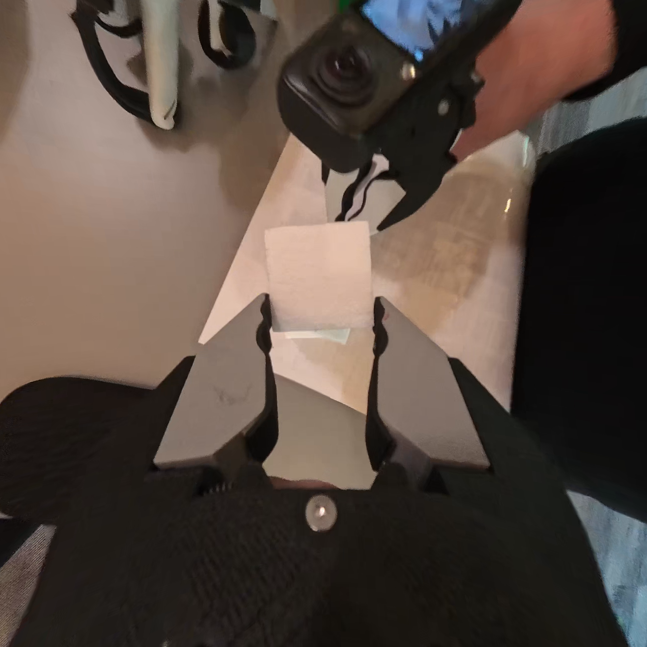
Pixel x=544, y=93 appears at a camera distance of 15.9 cm.
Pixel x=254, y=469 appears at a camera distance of 6.0 cm.
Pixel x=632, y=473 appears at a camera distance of 21.7 cm.
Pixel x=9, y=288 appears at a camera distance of 24.0 cm.
